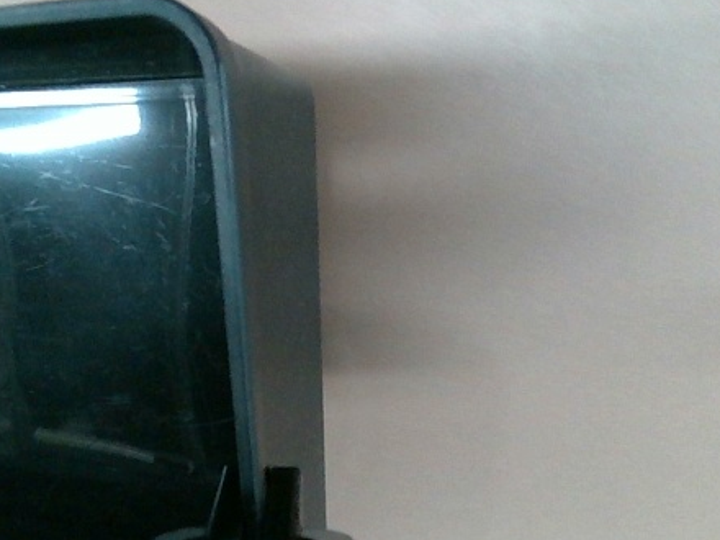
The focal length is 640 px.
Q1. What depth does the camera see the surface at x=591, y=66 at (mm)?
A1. 236 mm

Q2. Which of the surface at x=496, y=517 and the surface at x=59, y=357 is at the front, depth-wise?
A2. The surface at x=59, y=357

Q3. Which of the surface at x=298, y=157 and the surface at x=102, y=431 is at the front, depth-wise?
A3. The surface at x=298, y=157

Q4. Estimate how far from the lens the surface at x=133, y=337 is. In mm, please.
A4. 253 mm

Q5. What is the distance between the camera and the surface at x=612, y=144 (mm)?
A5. 245 mm

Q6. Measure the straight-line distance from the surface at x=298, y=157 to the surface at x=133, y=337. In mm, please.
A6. 118 mm

